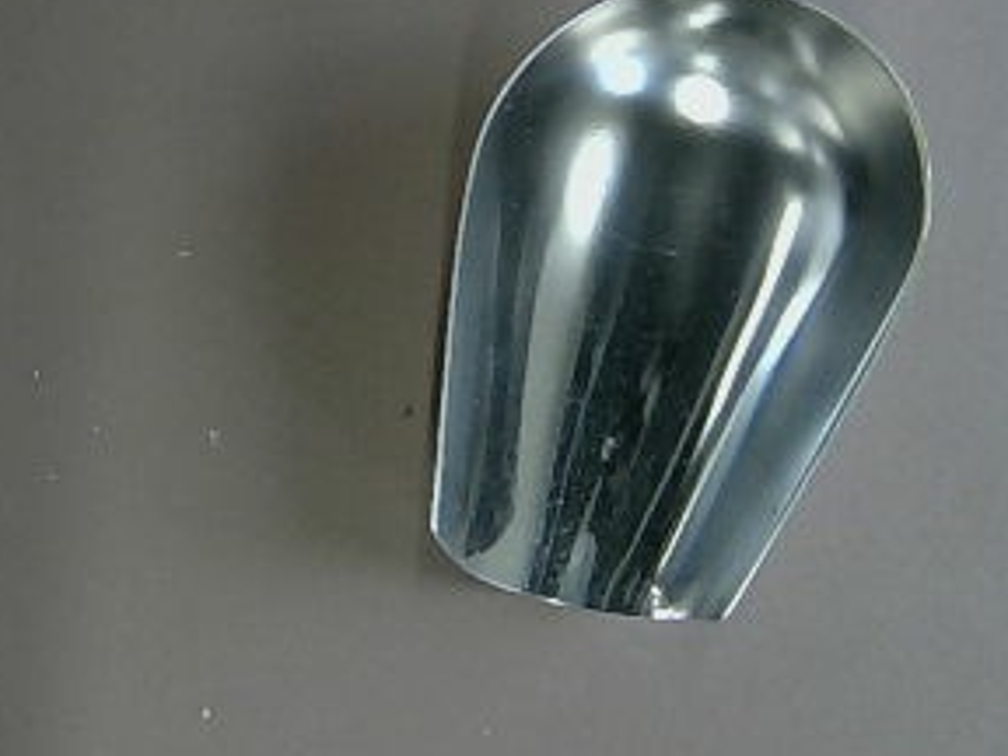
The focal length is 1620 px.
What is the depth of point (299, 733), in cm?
37.5
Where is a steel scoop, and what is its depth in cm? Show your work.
Position in the image: (698, 180)
Opposite edges: (586, 14), (922, 164)
Apparent size = sqrt((922 - 586)^2 + (164 - 14)^2) = 368 px
Actual size: about 7.7 cm
Distance = focal length * actual size / apparent size = 1620 * 7.7 / 368 = 33.9 cm
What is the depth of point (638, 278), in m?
0.36
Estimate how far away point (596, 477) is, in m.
0.36
